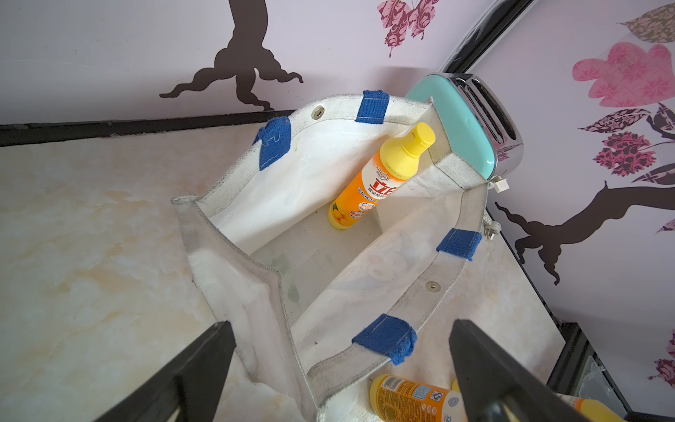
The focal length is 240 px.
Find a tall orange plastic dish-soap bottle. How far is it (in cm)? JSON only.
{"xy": [392, 166], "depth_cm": 29.0}
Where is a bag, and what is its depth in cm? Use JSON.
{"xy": [371, 276], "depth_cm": 25.7}
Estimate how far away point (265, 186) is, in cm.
24.4
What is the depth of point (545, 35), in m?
0.567
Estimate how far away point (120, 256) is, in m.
0.300
